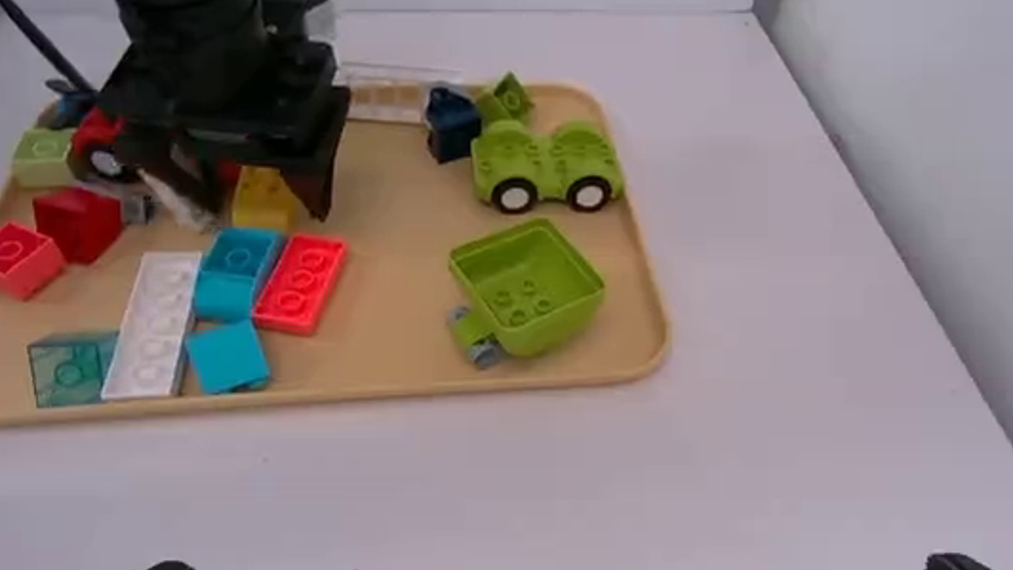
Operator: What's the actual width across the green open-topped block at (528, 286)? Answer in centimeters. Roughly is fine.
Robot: 8 cm
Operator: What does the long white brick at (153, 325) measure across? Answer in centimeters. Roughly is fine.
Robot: 3 cm
